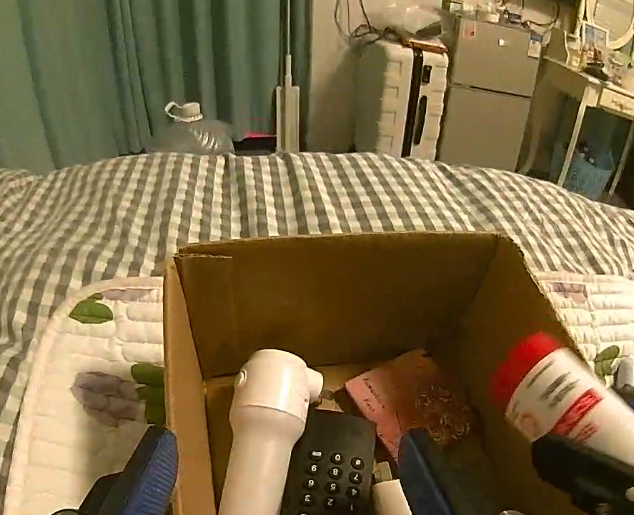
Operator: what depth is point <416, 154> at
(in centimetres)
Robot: 176.9
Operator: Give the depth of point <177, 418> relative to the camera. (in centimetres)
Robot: 14.5
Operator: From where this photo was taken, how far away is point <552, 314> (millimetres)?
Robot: 199
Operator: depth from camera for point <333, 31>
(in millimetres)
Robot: 1824
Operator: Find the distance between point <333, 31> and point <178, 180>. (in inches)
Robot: 67.6
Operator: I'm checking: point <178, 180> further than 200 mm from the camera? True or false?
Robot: true
